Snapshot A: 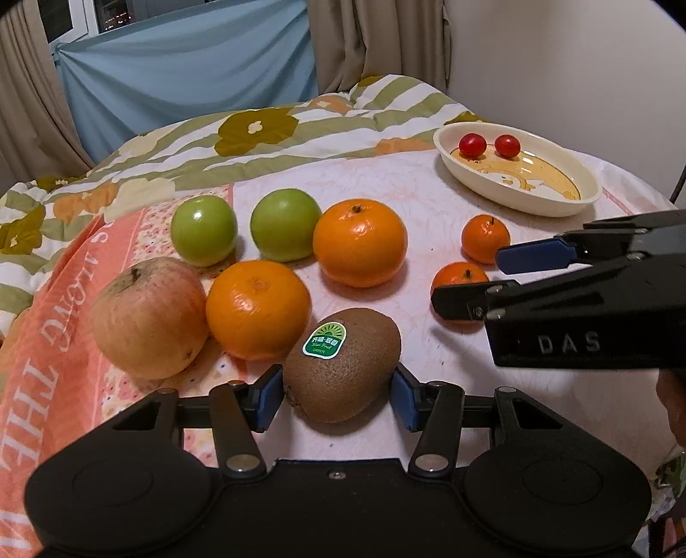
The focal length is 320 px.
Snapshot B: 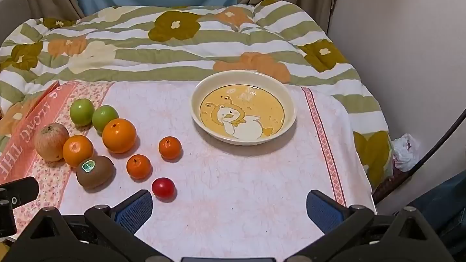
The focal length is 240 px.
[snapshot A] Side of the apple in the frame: left.
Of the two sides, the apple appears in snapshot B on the left.
